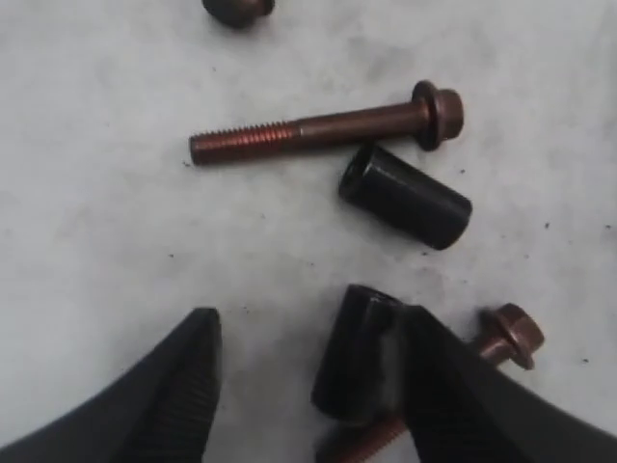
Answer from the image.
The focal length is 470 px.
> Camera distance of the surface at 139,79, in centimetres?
12.7 cm
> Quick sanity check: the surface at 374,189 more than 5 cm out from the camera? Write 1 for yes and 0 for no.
1
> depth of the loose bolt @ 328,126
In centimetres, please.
12.9 cm
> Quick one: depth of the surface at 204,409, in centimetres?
10.4 cm
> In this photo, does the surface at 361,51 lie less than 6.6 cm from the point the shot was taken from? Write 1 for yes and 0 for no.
0
